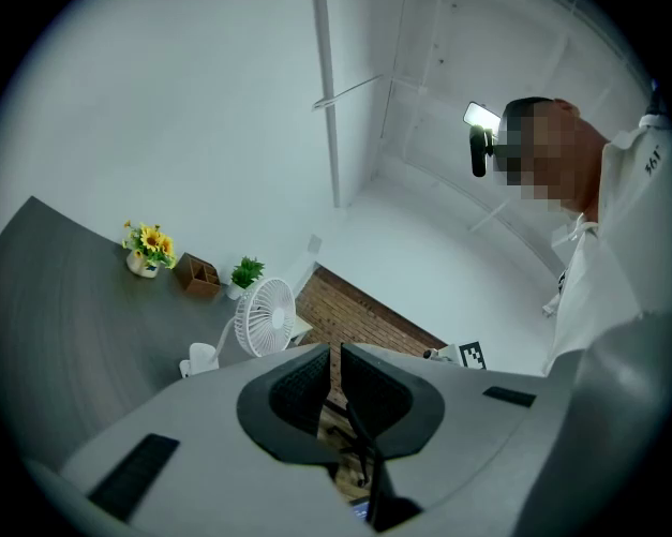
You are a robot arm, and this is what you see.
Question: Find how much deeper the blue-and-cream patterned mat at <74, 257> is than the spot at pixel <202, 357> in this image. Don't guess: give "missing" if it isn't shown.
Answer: missing

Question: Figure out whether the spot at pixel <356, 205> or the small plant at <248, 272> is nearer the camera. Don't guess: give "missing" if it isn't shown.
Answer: I'd say the small plant at <248, 272>.

